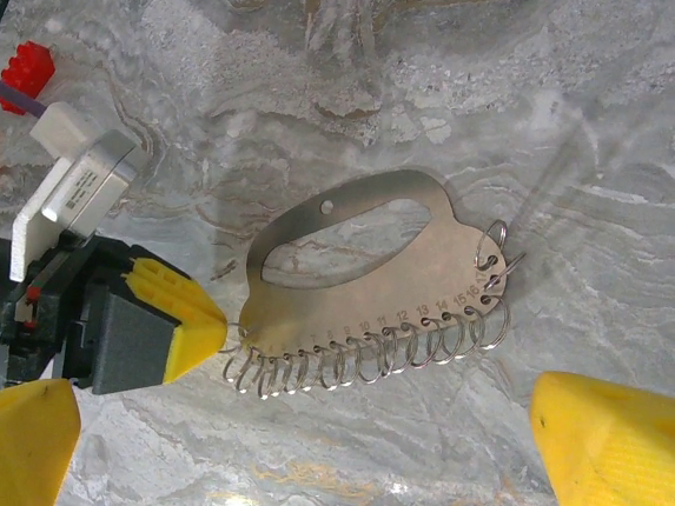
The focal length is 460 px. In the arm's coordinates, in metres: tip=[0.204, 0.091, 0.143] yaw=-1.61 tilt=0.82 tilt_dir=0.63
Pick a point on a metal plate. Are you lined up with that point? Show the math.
Metal plate: at (432, 279)
Going straight down, the gripper lands at: (466, 343)
Gap right in the image: about -0.014 m
Gap up in the image: about 0.028 m
Image right, in the arm's axes = (cos(yaw), sin(yaw)) = (cos(-1.61), sin(-1.61)) = (-0.039, -0.999)
Image up, in the arm's axes = (-sin(yaw), cos(yaw)) = (0.999, -0.039)
Move = gap right * image right + gap up * image up = -0.014 * (-0.039, -0.999) + 0.028 * (0.999, -0.039) = (0.029, 0.013) m
New position = tip + move = (0.204, 0.091) + (0.029, 0.013) = (0.233, 0.104) m
Length of the move = sqrt(0.029^2 + 0.013^2) = 0.032 m
Lined up (within 0.02 m)? 0.032 >= 0.02, so no
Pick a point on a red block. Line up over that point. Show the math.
Red block: at (30, 71)
Going straight down, the gripper lands at: (466, 343)
Gap right in the image: about -0.358 m
Gap up in the image: about 0.230 m
Image right, in the arm's axes = (cos(yaw), sin(yaw)) = (cos(-1.61), sin(-1.61)) = (-0.039, -0.999)
Image up, in the arm's axes = (-sin(yaw), cos(yaw)) = (0.999, -0.039)
Move = gap right * image right + gap up * image up = -0.358 * (-0.039, -0.999) + 0.230 * (0.999, -0.039) = (0.244, 0.349) m
New position = tip + move = (0.204, 0.091) + (0.244, 0.349) = (0.448, 0.440) m
Length of the move = sqrt(0.244^2 + 0.349^2) = 0.426 m
Lined up before the move (within 0.02 m)? 0.426 >= 0.02, so no
